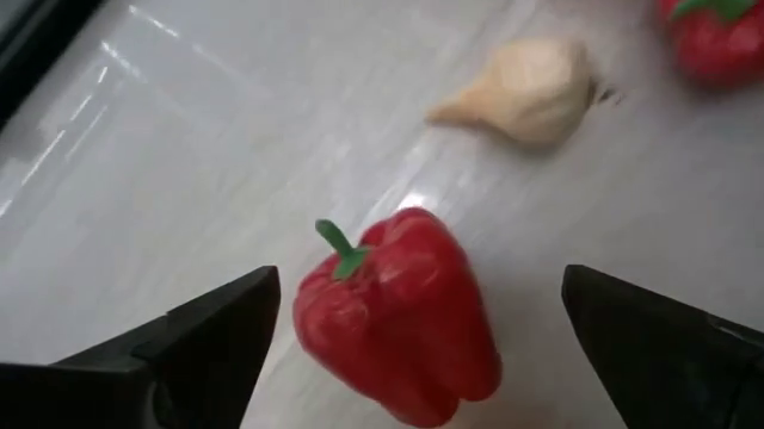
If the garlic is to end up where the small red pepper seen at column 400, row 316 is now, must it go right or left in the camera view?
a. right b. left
b
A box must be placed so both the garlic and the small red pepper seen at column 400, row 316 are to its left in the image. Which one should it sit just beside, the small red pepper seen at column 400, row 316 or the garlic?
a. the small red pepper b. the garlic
b
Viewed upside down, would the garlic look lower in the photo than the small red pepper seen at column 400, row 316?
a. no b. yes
b
